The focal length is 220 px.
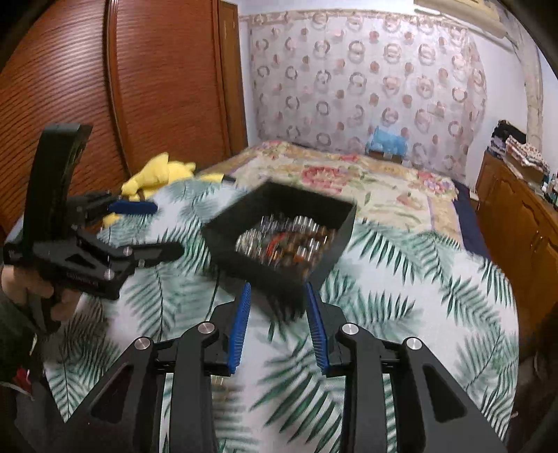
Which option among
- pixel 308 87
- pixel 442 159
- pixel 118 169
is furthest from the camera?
pixel 308 87

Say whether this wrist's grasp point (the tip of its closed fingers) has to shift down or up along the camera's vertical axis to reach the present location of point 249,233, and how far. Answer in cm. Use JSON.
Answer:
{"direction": "up", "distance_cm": 3.8}

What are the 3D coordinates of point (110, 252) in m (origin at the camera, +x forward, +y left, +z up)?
(0.112, 0.113, -0.011)

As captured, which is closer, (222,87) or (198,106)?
(198,106)

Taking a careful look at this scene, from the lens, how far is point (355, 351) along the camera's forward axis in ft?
0.220

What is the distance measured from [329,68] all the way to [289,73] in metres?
0.406

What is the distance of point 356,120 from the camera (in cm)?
170.3

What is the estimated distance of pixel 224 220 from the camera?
246 mm

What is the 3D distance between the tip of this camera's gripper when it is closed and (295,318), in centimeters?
7.9

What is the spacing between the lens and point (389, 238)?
0.874ft

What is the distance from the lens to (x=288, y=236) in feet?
0.828

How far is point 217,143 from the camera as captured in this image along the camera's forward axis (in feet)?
4.165

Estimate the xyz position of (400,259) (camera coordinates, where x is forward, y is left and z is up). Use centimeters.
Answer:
(23.5, -15.3, -3.0)

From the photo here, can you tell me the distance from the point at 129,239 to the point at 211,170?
0.853 metres

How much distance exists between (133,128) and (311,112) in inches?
64.85

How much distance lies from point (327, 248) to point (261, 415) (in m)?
0.153

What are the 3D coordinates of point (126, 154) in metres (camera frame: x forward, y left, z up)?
(0.749, 0.691, 0.365)

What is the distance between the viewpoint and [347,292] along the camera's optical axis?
0.688 ft

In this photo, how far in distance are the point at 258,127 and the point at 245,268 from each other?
7.787ft

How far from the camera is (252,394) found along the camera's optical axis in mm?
139

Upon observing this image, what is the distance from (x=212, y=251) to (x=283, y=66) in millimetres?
2198

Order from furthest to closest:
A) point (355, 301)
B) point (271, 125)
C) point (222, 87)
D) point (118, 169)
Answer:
point (271, 125), point (222, 87), point (118, 169), point (355, 301)

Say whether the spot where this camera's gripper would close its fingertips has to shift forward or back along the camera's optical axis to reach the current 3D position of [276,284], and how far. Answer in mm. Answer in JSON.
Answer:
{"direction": "forward", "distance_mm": 57}

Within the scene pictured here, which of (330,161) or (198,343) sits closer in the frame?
(198,343)

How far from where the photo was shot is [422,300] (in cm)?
18.7

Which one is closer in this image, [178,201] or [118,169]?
[178,201]

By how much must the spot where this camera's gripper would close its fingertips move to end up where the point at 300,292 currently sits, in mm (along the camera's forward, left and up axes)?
(42, -18, -10)
